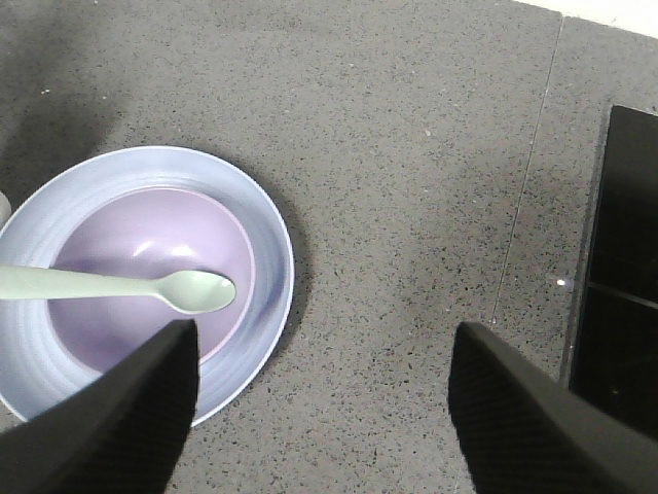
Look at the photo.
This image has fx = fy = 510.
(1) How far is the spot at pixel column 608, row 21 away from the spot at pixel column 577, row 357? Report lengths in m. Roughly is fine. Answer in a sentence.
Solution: The vector from the spot at pixel column 608, row 21 to the spot at pixel column 577, row 357 has a length of 0.35 m.
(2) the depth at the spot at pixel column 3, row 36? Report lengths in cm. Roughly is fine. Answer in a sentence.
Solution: Looking through the camera, the spot at pixel column 3, row 36 is about 50 cm away.
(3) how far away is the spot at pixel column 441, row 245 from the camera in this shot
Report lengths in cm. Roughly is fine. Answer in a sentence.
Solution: The spot at pixel column 441, row 245 has a depth from the camera of 40 cm.
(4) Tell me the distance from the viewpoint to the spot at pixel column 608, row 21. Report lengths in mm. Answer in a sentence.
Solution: From the lens, the spot at pixel column 608, row 21 is about 511 mm away.
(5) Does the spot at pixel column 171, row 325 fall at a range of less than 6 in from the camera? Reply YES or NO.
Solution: YES
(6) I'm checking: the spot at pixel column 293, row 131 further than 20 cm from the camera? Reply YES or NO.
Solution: YES
